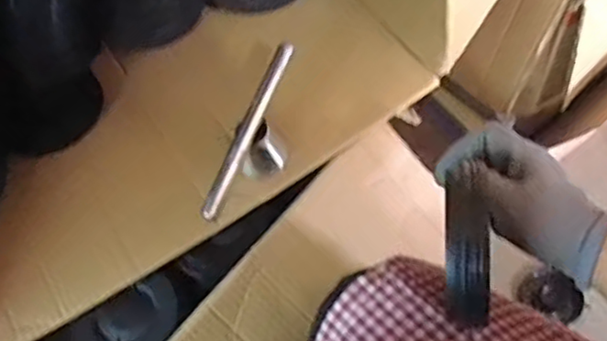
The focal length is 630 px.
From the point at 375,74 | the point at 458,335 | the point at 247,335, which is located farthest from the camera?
the point at 375,74

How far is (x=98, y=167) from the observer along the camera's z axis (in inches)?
27.93

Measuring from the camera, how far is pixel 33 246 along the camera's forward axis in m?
0.668

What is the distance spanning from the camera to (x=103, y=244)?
2.190 feet

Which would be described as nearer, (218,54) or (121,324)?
(121,324)

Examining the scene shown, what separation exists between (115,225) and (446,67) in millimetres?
392

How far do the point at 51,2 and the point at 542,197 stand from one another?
51.4cm

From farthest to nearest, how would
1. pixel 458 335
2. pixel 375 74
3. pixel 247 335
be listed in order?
1. pixel 375 74
2. pixel 247 335
3. pixel 458 335

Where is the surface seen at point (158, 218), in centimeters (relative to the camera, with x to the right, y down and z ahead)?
(-15.6, 5.2, 67.8)

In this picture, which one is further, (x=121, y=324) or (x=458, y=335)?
(x=121, y=324)

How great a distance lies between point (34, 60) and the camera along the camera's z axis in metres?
0.673

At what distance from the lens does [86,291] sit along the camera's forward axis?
0.641m

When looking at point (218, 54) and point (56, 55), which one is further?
point (218, 54)

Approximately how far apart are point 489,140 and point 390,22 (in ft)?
0.992

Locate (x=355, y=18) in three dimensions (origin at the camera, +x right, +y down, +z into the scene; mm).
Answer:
(61, -179, 744)

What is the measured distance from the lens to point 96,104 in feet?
2.400

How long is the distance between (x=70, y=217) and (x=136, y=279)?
10.8 cm

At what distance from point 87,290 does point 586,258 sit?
466 millimetres

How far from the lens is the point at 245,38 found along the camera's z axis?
2.459 feet

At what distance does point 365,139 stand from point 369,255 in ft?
0.417

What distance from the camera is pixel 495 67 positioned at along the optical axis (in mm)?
901

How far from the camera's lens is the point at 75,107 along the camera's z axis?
0.710 m

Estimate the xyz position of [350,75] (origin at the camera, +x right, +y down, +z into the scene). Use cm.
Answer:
(5.4, -10.8, 71.8)
